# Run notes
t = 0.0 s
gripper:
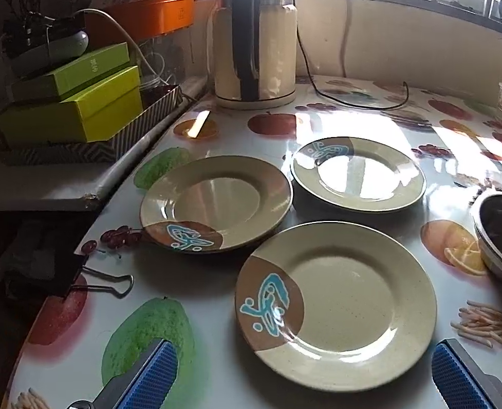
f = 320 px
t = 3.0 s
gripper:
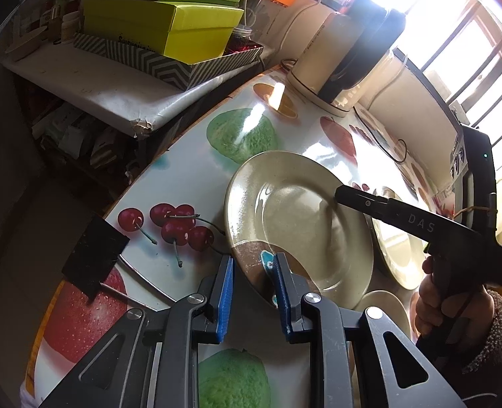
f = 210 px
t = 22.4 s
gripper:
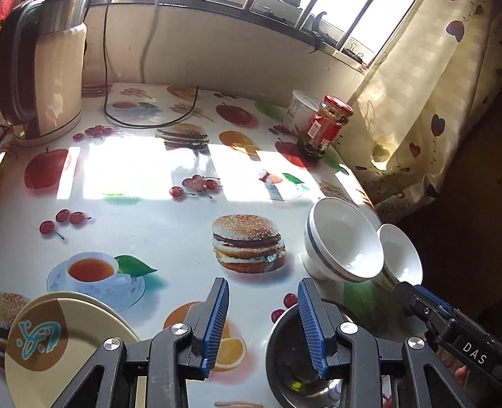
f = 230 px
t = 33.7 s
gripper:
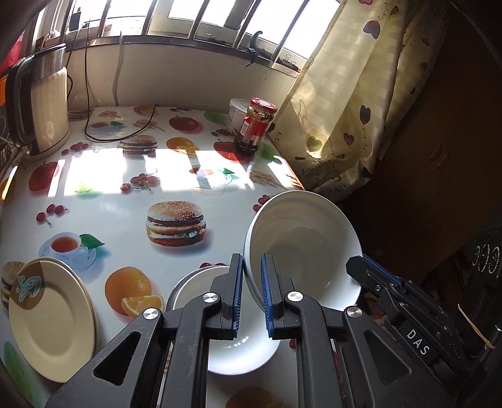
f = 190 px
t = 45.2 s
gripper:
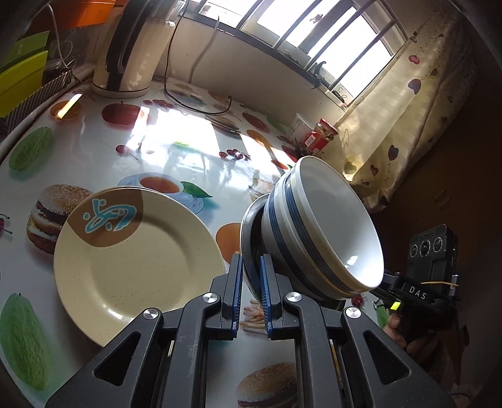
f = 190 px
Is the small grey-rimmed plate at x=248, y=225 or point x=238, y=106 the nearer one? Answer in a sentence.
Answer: The small grey-rimmed plate at x=248, y=225 is closer to the camera.
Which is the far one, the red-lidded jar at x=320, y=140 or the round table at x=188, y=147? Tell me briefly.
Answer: Farther: the red-lidded jar
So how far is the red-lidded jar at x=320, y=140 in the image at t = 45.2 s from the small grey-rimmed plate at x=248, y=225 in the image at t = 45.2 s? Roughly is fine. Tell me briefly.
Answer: Looks like 0.45 m.
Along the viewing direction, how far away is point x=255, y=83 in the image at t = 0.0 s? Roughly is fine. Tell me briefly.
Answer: 0.48 m, roughly.
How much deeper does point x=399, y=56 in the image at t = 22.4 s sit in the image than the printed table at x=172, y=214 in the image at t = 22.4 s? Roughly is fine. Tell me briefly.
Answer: Close to 0.15 m.
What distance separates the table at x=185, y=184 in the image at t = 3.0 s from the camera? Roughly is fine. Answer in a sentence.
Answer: It's 0.15 m away.
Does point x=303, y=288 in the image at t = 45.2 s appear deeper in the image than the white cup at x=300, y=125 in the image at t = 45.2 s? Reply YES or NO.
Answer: NO
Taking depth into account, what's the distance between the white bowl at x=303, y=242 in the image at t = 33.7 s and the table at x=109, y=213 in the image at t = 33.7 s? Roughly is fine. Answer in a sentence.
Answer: The distance is about 0.27 m.
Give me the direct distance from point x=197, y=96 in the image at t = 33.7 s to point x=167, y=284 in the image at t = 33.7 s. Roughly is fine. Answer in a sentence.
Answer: It comes to 0.55 m.
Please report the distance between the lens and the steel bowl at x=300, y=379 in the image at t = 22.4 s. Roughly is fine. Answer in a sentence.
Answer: I'd estimate 0.18 m.
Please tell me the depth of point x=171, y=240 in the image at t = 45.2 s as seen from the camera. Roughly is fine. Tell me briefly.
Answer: About 0.17 m.
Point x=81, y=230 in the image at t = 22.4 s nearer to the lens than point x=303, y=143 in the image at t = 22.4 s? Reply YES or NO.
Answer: YES
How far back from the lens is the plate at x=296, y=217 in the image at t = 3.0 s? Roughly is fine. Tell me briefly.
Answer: 0.16 m or so.
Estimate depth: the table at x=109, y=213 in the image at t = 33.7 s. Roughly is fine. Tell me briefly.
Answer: Roughly 0.24 m.
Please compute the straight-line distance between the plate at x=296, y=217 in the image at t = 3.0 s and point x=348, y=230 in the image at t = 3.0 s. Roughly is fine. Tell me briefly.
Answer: Roughly 0.06 m in a straight line.
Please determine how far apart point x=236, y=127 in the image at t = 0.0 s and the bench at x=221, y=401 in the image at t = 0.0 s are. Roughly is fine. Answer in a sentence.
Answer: I get 0.37 m.
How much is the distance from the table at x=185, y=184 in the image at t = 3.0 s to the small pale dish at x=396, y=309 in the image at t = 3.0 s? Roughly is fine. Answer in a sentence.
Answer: That's roughly 0.24 m.
